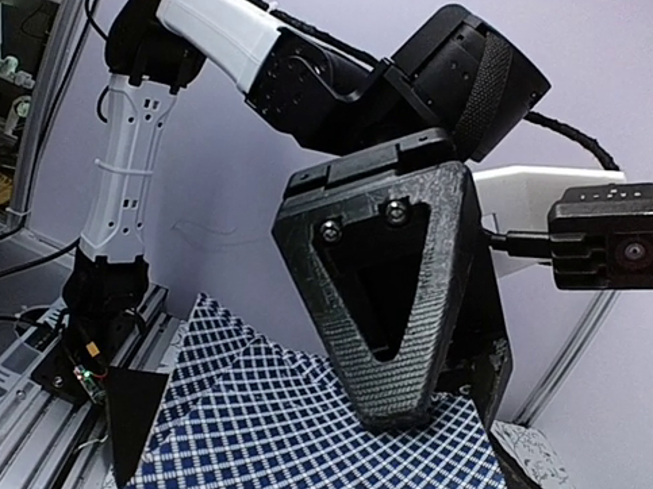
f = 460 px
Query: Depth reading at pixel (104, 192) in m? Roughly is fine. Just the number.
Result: 0.43
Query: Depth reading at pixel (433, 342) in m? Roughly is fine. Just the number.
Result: 0.10
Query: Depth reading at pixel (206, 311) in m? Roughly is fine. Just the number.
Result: 0.12
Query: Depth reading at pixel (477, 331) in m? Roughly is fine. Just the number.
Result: 0.17
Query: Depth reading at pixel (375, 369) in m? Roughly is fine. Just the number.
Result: 0.10
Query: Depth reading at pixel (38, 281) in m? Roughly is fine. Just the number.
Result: 0.59
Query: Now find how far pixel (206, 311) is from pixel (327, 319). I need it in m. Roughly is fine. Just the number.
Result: 0.03
